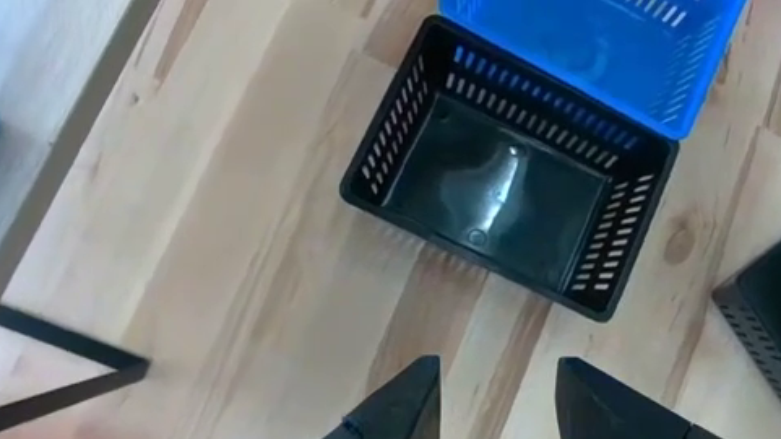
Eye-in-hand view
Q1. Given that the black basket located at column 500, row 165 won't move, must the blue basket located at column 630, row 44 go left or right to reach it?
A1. Left.

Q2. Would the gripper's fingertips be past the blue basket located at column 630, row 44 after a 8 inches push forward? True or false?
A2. False.

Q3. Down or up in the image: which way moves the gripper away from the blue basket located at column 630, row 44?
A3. Down.

